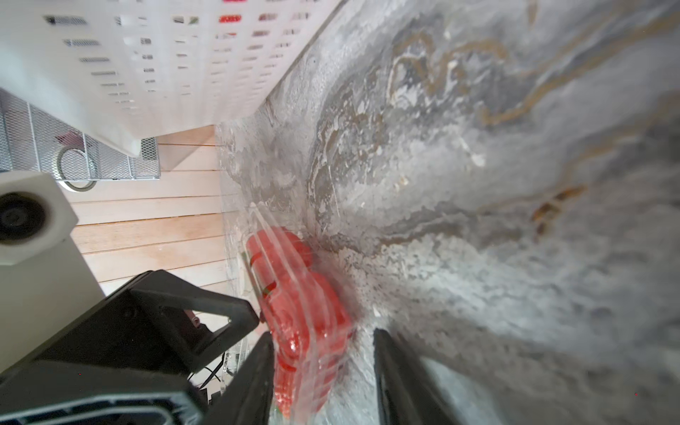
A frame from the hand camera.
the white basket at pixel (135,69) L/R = left
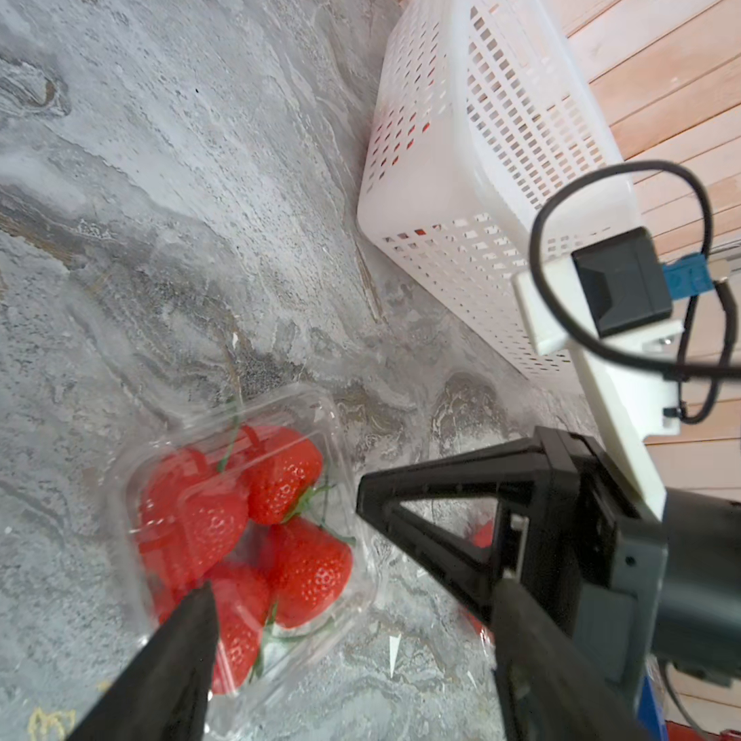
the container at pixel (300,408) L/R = left
